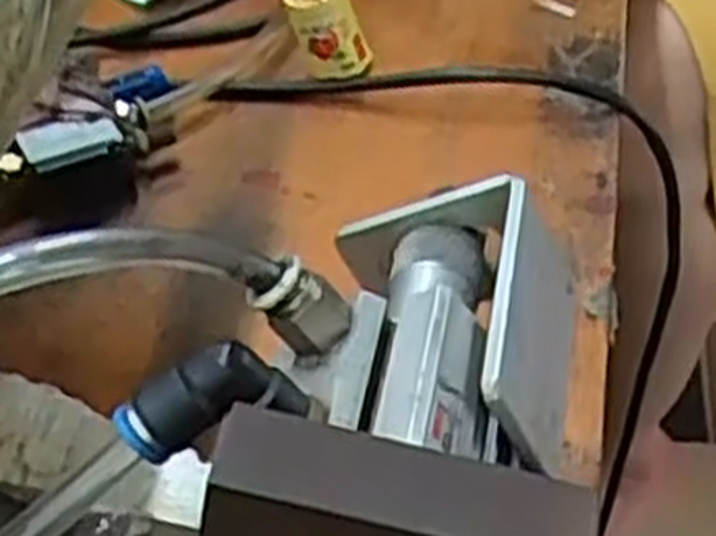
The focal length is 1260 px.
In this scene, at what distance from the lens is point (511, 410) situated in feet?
0.87

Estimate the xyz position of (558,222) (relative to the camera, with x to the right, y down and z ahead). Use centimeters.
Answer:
(7.1, -1.6, 44.0)

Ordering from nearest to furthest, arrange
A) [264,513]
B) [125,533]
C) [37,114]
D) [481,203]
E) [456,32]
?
[264,513] < [125,533] < [481,203] < [37,114] < [456,32]

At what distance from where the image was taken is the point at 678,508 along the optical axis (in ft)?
3.21

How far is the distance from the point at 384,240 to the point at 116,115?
18.6cm

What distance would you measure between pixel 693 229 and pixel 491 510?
57.5 centimetres

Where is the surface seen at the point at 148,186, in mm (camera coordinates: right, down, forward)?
(-79, -31, 483)

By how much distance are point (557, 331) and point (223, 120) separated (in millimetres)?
245

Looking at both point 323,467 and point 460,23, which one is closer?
point 323,467

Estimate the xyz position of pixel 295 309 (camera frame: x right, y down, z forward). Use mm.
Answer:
(-13, 9, 266)

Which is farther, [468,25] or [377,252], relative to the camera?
[468,25]

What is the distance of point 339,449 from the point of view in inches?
9.05

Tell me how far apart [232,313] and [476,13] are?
19.3cm

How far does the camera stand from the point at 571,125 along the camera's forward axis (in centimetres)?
48.3

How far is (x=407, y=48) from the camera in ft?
1.79

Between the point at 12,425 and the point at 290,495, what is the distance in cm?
13.2

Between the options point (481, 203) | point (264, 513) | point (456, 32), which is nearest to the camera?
point (264, 513)

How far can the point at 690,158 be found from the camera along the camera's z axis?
2.319ft

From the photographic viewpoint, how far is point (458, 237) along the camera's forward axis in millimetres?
326

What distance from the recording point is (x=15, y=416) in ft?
1.08

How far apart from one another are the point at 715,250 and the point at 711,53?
154 millimetres

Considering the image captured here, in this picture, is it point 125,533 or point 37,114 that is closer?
point 125,533

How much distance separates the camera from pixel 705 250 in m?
0.79
